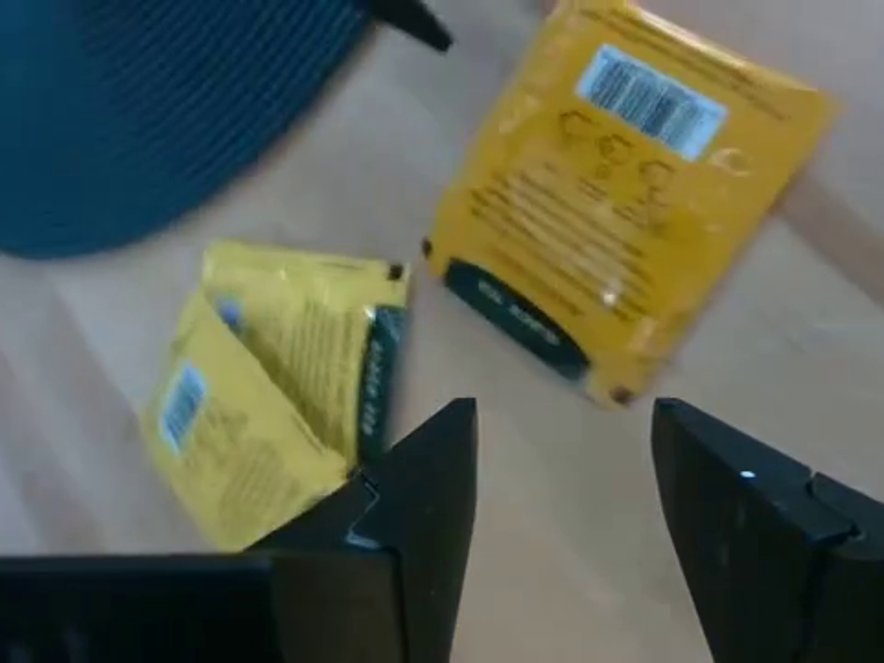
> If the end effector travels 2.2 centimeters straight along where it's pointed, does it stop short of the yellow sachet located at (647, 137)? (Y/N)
Y
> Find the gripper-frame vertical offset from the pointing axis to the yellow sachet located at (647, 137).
4.9 centimeters up
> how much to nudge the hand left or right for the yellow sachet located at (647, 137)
1.6 centimeters right
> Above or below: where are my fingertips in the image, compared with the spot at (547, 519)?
above
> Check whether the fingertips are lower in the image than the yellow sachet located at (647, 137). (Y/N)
Y
